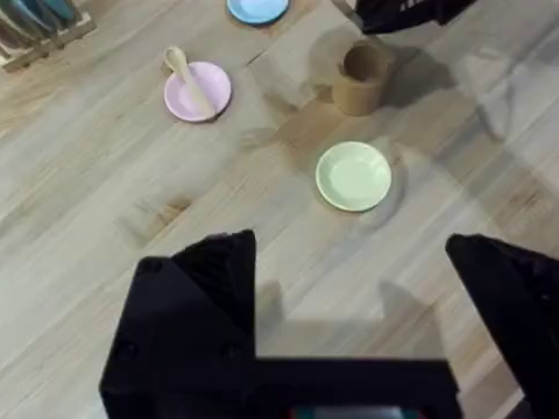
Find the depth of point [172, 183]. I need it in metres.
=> It's roughly 0.471 metres from the lens.
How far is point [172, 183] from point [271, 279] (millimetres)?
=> They're about 155 millimetres apart.
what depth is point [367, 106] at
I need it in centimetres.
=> I'd say 47.5 centimetres.
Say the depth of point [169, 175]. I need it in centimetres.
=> Somewhere near 47.4 centimetres.
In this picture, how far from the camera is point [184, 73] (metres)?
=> 0.498 metres, roughly.
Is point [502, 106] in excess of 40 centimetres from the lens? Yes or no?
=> Yes
